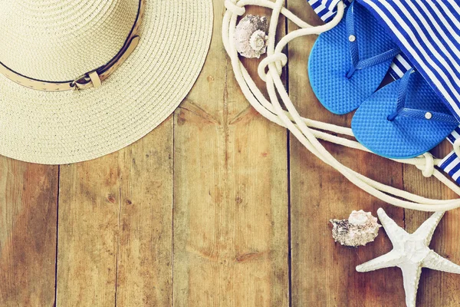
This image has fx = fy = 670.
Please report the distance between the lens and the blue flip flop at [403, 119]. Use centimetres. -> About 83.0 cm
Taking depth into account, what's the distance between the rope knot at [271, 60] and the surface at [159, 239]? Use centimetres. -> About 26.2 cm
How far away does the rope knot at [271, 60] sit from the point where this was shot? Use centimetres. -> About 82.2 cm
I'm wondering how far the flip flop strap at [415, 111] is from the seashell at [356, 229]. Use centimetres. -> About 16.1 cm
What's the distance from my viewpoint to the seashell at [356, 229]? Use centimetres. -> About 82.4 cm
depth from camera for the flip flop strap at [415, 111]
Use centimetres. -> About 81.4 cm
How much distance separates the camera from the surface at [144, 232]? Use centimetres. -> About 83.6 cm
